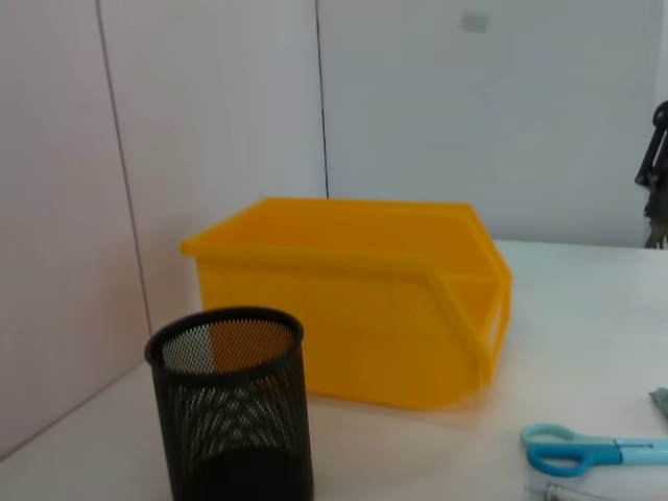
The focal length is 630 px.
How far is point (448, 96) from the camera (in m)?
0.80
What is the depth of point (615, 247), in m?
0.75
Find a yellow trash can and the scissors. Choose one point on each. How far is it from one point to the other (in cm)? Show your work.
Yellow trash can: pixel (395, 287), depth ≈ 40.8 cm
Scissors: pixel (590, 451), depth ≈ 37.3 cm
Gap across the image ≈ 14.4 cm
Depth gap = 40.8 − 37.3 = 3.5 cm
Distance = √(gap across the image² + depth gap²) = √(14.4² + 3.5²) = 14.8 cm
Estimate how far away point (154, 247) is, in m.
0.53
